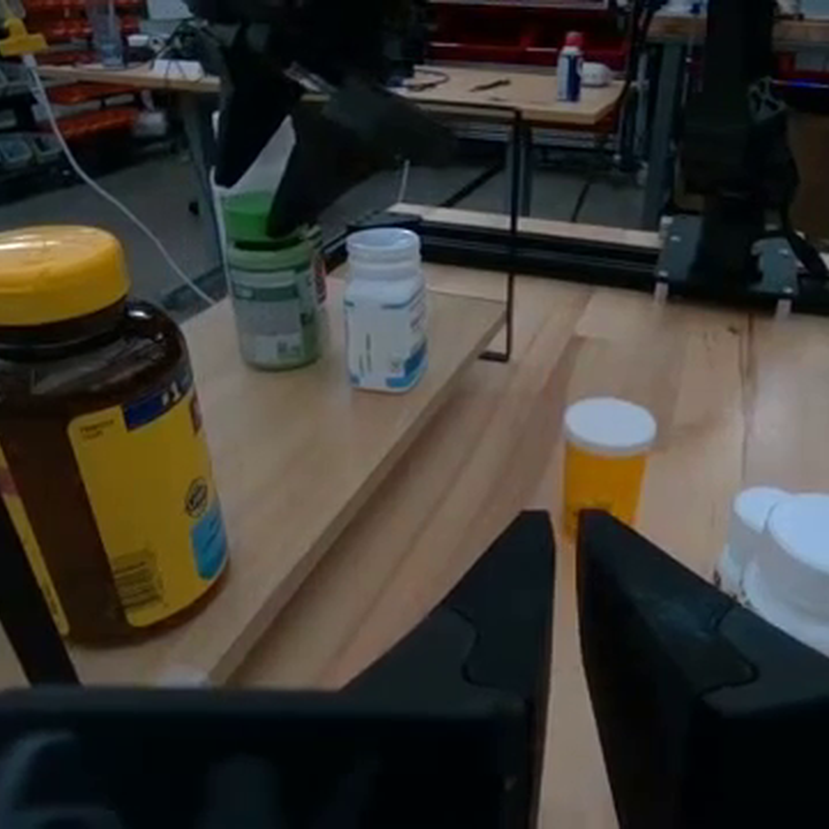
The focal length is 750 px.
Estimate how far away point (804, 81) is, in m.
2.314
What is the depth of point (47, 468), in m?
0.223
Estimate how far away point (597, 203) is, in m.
3.269
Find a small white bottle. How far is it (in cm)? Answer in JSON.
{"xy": [388, 279], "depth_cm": 39.7}
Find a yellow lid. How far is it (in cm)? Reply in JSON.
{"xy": [33, 275], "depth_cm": 20.8}
